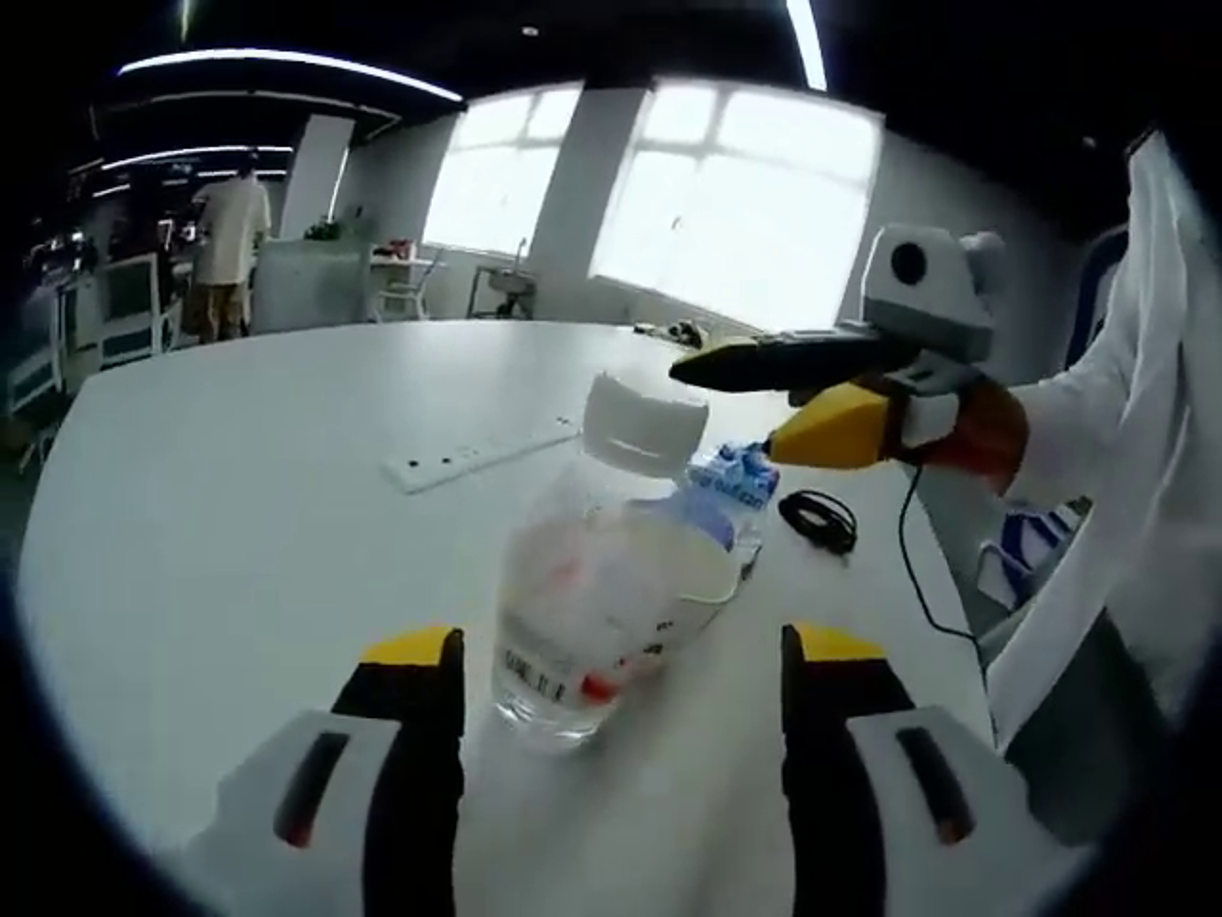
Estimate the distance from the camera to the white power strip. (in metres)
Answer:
0.339 m
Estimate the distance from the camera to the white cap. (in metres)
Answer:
0.098 m
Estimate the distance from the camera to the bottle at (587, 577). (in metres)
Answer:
0.107 m
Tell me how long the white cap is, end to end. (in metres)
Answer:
0.030 m
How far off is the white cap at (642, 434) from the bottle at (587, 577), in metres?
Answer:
0.043 m
